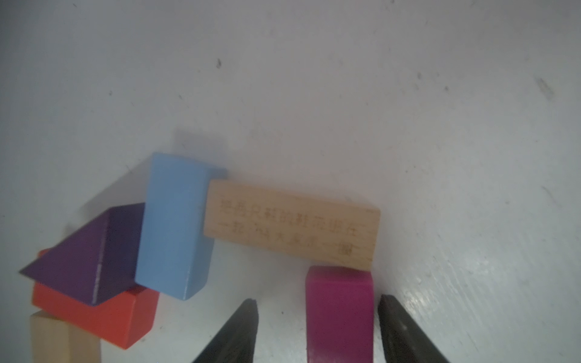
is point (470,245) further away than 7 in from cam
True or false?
false
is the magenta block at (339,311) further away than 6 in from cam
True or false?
false
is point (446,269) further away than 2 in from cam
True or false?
true
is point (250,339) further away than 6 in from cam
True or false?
false
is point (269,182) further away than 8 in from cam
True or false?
false
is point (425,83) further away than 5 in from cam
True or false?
false
